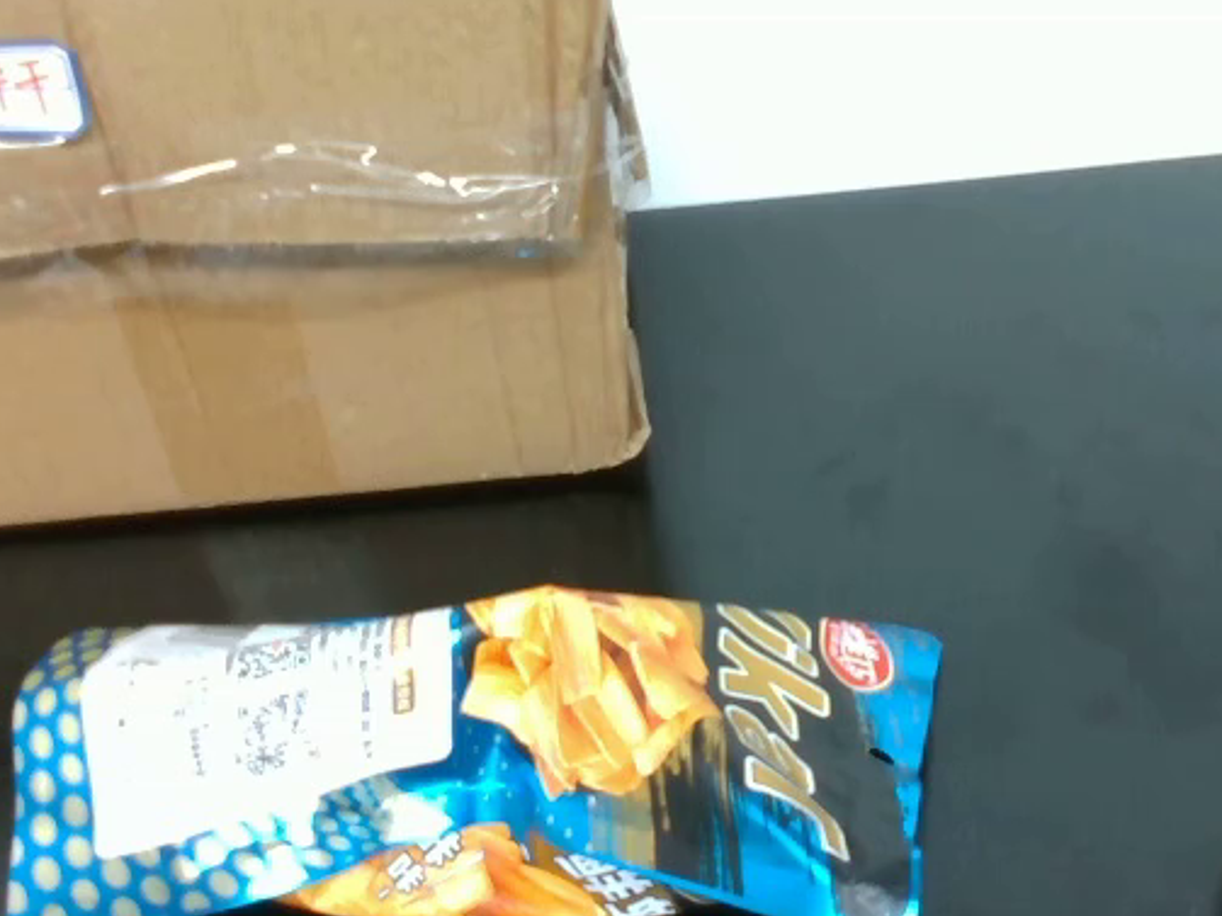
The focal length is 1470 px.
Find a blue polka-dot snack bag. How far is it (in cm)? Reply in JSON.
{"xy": [530, 759], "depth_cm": 35.4}
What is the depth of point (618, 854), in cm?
34.0
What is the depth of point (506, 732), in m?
0.35
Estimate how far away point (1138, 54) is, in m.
0.62
